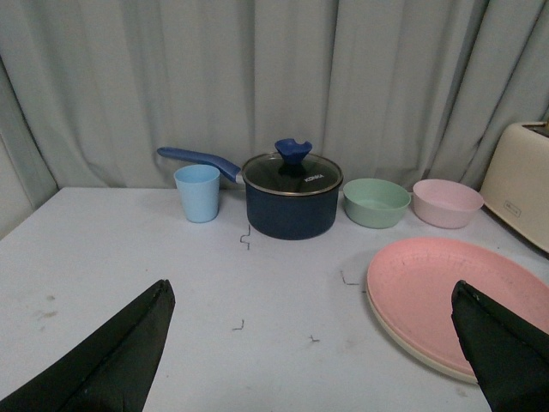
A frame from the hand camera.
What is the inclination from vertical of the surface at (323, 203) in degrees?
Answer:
around 6°
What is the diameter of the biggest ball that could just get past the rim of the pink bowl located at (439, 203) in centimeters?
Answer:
around 10.9 cm
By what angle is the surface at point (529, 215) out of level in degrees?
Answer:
around 89°
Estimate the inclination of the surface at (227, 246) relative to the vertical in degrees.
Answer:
around 90°
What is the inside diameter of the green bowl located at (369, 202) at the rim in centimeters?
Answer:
around 10.8 cm
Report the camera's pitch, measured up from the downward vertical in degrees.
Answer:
around 60°
